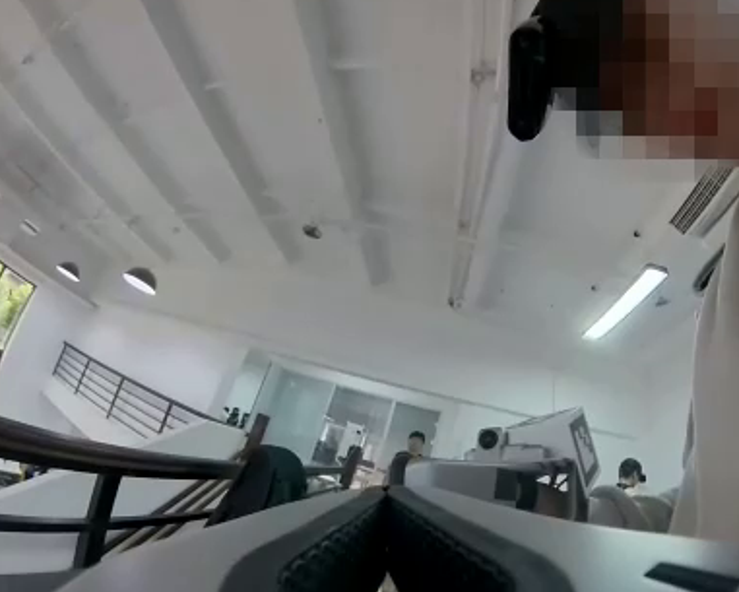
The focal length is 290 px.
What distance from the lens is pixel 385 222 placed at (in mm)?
3316

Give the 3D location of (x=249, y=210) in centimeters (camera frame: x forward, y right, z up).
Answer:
(379.6, -159.6, 116.5)

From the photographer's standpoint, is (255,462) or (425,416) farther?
(425,416)

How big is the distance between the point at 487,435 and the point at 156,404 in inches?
215.86

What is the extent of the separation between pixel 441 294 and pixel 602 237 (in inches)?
83.60

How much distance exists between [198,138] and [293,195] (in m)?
1.280

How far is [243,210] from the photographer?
383.2 cm

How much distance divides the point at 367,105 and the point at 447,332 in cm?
270.9

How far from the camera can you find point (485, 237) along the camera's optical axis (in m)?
2.655

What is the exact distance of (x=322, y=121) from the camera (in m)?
2.269

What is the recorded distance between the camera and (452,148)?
91.33 inches

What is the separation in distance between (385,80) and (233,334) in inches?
154.68

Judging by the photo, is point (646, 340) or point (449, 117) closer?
point (449, 117)

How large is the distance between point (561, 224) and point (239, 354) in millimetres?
4543

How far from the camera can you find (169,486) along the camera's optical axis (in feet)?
6.603

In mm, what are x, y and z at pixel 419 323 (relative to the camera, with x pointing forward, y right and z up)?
(3854, 671, -355)

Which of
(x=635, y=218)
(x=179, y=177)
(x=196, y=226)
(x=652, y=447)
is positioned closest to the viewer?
(x=635, y=218)

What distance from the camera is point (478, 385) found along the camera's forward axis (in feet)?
10.829

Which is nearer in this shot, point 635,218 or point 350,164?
point 635,218

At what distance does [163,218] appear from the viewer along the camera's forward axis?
4.130 metres

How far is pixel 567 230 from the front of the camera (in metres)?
2.341

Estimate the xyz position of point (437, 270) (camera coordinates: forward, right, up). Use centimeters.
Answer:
(363.9, 84.6, 32.9)

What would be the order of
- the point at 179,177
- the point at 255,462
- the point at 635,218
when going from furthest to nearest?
the point at 179,177, the point at 635,218, the point at 255,462
